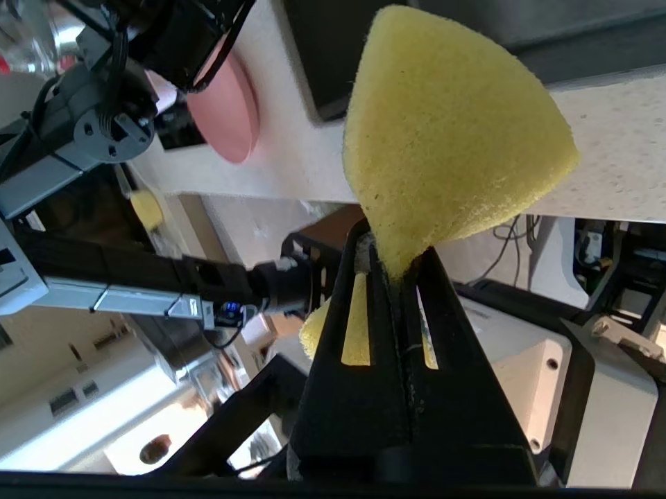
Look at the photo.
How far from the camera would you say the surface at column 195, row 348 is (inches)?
56.5in
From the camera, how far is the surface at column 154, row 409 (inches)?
134.9in
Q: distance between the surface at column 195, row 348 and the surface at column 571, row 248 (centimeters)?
114.2cm
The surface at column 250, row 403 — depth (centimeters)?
37.9cm
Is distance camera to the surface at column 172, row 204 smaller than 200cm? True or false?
True
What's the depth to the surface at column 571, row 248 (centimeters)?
112.4cm
